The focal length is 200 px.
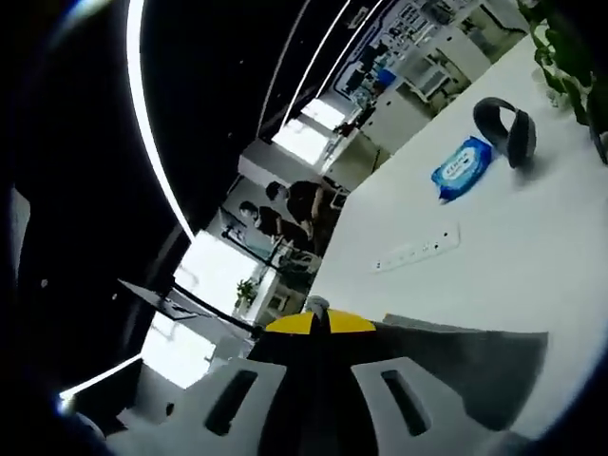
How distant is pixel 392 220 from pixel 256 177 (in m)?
4.584

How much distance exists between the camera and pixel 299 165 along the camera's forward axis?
469.5cm

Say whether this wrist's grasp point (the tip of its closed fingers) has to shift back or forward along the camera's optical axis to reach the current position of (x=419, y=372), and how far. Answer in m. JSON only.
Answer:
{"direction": "back", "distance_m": 0.082}

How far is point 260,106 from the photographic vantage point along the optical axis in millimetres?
3908

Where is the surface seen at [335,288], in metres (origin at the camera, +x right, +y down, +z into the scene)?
(0.075, 0.248, 0.708)

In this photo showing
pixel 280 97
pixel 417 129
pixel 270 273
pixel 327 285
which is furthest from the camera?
pixel 280 97

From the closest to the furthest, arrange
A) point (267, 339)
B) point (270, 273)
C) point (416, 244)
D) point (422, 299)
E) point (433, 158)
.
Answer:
point (267, 339)
point (422, 299)
point (416, 244)
point (433, 158)
point (270, 273)

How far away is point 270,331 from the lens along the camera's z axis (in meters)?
0.082

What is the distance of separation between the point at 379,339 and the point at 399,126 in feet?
8.898

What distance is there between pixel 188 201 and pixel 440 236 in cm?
429.4

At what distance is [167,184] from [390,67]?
11.255ft

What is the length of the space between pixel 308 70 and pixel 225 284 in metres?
5.797

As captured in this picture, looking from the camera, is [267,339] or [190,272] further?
[190,272]

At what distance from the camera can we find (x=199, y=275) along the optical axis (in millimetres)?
4039

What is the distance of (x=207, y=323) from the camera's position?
11.841 feet

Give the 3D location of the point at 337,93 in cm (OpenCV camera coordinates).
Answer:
(72.5, -417.6, 559.2)

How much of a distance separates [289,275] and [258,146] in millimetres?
3457

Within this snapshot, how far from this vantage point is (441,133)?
55.3cm

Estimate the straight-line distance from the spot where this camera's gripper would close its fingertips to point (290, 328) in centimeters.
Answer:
4.8

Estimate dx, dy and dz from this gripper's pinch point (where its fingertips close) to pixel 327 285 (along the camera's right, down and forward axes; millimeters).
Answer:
(36, 208, 661)

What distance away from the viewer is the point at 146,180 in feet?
6.776

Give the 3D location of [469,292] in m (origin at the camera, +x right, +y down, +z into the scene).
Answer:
(0.248, 0.114, 0.237)

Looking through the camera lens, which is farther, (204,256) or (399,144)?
(204,256)

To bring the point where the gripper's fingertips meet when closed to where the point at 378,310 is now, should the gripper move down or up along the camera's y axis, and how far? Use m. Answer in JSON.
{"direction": "down", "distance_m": 0.158}

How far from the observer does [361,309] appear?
1.617 feet

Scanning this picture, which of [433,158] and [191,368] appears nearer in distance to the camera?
[433,158]

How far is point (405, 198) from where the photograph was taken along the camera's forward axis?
1.968 feet
